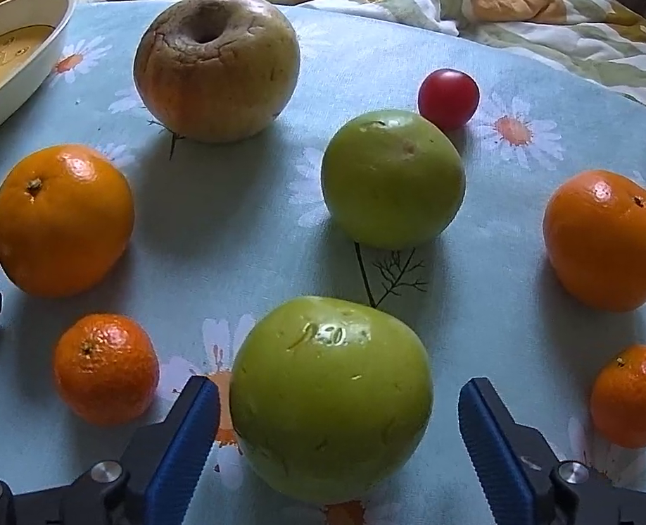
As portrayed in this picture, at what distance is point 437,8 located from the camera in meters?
0.561

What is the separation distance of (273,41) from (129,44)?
0.158 meters

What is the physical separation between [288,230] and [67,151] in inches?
3.64

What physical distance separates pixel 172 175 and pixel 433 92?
0.128 m

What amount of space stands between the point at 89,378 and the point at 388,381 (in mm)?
85

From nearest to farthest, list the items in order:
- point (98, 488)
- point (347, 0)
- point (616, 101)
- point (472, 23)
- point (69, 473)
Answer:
point (98, 488), point (69, 473), point (616, 101), point (347, 0), point (472, 23)

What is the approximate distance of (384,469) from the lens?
95 mm

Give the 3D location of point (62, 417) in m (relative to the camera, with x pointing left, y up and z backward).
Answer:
(0.095, -0.055, -0.129)

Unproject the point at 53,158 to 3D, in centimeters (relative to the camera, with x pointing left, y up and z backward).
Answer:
(9.6, 3.7, -12.8)

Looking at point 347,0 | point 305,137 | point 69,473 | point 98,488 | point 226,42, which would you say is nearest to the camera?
point 98,488

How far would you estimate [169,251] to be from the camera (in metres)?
0.166

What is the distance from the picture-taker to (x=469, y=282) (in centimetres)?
16.2

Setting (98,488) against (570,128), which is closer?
(98,488)

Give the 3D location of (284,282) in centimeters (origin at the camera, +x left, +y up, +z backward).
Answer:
(1.4, -0.8, -16.0)

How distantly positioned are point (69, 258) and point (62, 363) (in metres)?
0.036

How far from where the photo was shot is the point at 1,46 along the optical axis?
254mm

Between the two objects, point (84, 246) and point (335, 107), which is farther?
point (335, 107)

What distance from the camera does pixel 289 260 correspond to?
16.5 centimetres

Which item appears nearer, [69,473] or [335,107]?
[69,473]

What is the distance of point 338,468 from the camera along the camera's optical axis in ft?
0.296

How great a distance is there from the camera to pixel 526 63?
0.249 m

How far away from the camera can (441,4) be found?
0.572 m

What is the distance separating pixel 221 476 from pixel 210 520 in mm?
16
